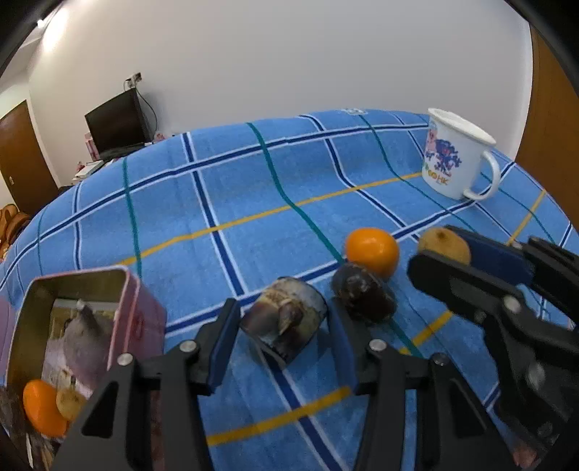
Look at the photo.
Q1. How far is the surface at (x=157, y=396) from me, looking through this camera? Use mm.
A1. 87 millimetres

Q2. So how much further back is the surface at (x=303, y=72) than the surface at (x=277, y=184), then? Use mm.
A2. 622 millimetres

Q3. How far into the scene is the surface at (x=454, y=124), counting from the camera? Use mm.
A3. 158 millimetres

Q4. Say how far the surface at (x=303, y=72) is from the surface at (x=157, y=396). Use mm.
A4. 1237 millimetres

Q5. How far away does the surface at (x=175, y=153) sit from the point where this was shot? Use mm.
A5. 203 millimetres

